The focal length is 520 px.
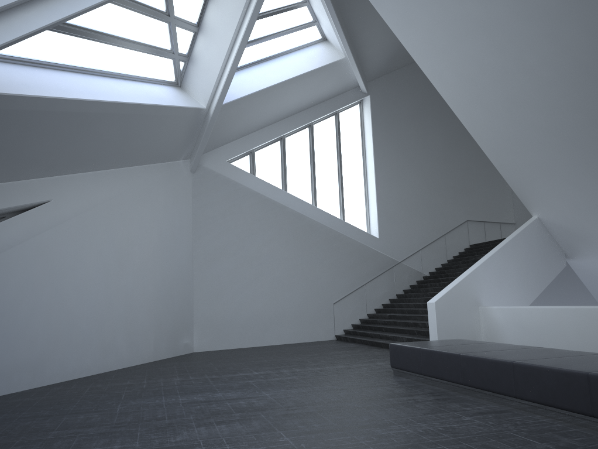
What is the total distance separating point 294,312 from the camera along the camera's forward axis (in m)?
17.8

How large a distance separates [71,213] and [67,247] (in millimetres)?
749

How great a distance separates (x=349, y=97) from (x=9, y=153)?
13841mm

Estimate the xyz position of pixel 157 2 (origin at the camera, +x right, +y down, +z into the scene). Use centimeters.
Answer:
(-318, -497, 1163)

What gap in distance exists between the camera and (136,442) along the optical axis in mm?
5491

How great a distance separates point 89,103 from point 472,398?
8630 mm

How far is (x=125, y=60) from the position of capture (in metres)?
12.1

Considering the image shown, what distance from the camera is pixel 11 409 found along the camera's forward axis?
7639 millimetres

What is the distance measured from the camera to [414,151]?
865 inches

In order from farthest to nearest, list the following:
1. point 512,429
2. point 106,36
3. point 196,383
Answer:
point 106,36
point 196,383
point 512,429

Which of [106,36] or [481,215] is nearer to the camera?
[106,36]

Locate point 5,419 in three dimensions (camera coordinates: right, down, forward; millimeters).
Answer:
(-3925, 2606, 6943)

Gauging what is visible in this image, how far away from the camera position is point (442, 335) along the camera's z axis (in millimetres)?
12111

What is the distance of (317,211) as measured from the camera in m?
18.9

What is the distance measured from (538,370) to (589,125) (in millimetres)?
6950

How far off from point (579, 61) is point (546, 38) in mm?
722

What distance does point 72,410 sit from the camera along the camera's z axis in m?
7.40

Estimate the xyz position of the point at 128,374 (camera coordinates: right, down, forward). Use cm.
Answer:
(-363, 320, 1104)

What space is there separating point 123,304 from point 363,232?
10.0 m

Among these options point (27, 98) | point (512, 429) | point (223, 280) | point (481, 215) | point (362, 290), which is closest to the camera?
point (512, 429)

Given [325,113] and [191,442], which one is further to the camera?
[325,113]

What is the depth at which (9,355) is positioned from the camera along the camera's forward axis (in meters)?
9.17

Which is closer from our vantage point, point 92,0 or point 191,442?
point 191,442
